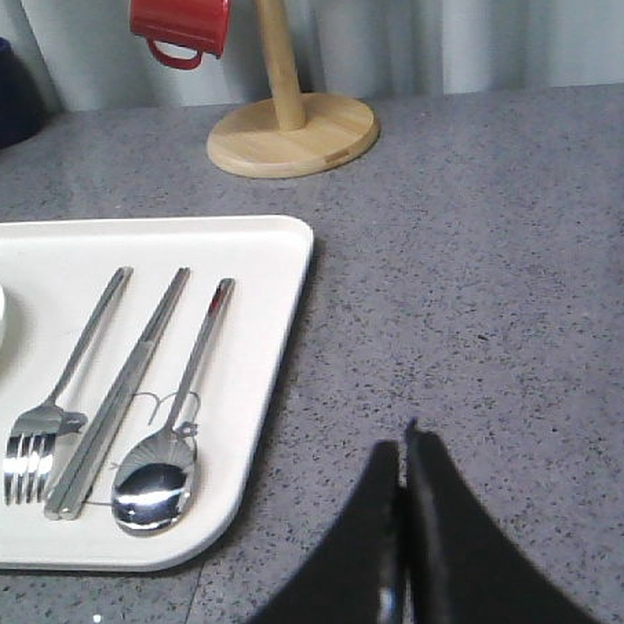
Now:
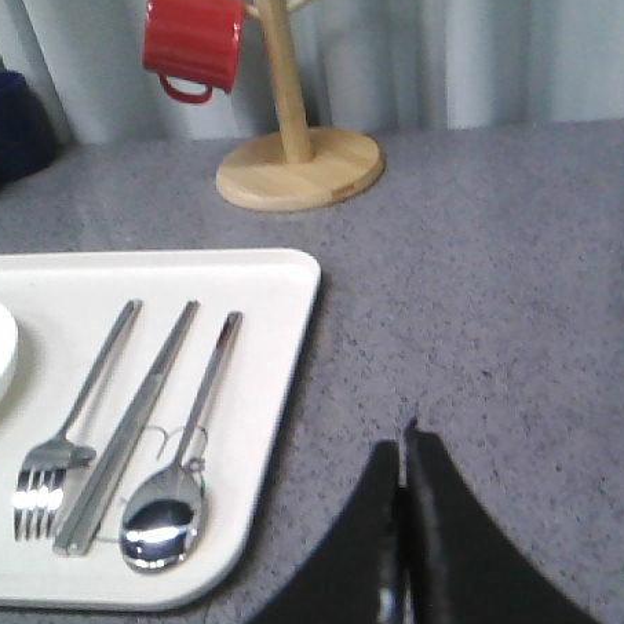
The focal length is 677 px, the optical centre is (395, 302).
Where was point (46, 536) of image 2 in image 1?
[37, 500]
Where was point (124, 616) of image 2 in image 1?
[117, 577]
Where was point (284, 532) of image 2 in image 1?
[278, 494]
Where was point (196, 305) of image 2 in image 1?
[187, 272]
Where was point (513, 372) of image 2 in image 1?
[509, 336]
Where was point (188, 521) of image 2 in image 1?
[180, 484]
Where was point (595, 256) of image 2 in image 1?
[593, 221]
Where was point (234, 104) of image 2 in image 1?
[225, 69]
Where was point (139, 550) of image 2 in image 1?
[132, 513]
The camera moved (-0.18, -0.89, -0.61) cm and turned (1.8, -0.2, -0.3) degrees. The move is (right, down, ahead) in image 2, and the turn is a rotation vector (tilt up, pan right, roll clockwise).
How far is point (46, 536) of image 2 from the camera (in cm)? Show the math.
Match in image 1: (37, 500)
Lens distortion: small
Without the rotation = (37, 500) rotated by (-1.8, 0.2, 0.3) degrees = (35, 521)
Parallax in y = 521 - 536 = -15 px
Pixels from centre = 521 - 302 = 219 px
Depth = (focal length · move down - pixels from centre · move ahead) / parallax = (677 · (-0.89) - 219 · (-0.61)) / (-15) = (-602.53 - (-133.59)) / (-15) = -468.94 / (-15) = 31.3 cm
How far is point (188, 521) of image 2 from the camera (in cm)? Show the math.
Match in image 1: (180, 484)
Lens distortion: small
Without the rotation = (180, 484) rotated by (-1.8, 0.2, 0.3) degrees = (180, 506)
Parallax in y = 506 - 521 = -15 px
Pixels from centre = 506 - 302 = 204 px
Depth = (focal length · move down - pixels from centre · move ahead) / parallax = (677 · (-0.89) - 204 · (-0.61)) / (-15) = (-602.53 - (-124.44)) / (-15) = -478.09 / (-15) = 31.9 cm
